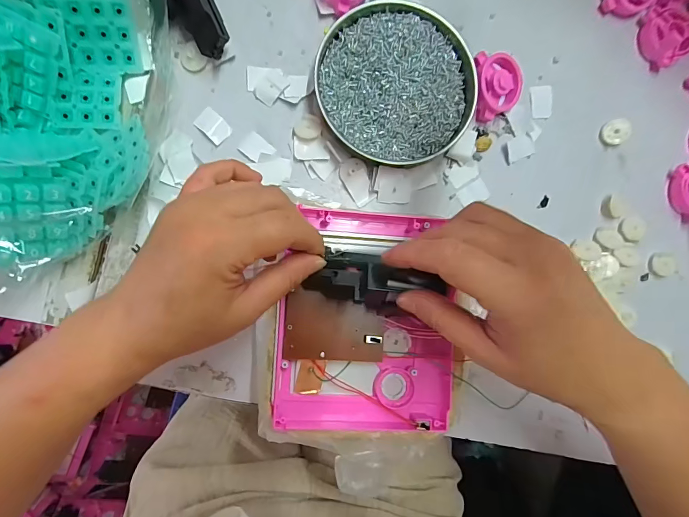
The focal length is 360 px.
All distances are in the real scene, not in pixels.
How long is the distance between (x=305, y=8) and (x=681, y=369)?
501mm

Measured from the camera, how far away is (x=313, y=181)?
0.32 meters

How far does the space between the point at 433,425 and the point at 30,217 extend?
12.49 inches

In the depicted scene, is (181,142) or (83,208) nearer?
(83,208)

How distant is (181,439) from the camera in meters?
0.38

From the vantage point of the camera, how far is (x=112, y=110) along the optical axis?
0.27 meters

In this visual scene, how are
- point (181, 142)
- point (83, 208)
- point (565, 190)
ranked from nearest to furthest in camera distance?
point (83, 208)
point (181, 142)
point (565, 190)

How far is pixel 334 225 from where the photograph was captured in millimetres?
283

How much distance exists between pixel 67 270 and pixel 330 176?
22.6 centimetres

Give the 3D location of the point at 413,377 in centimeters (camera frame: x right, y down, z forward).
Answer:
(5.3, 9.4, 28.4)

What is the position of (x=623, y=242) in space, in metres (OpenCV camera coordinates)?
(0.260, -0.014, 0.357)

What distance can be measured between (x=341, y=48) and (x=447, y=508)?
0.46 m

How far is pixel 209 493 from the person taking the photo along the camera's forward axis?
0.34 meters

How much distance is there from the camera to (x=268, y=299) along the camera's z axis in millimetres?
201

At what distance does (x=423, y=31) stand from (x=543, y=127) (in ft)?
0.47

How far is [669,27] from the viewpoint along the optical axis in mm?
365

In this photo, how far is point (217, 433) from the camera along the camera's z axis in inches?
14.42

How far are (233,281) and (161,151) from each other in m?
0.18

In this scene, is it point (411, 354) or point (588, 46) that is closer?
point (411, 354)

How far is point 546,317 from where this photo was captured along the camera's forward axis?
0.553 feet

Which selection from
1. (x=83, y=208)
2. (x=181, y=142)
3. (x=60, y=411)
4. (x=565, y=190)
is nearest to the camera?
(x=60, y=411)

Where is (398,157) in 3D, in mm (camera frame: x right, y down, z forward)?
(44, -85, 310)

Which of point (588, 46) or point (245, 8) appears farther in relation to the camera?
point (588, 46)
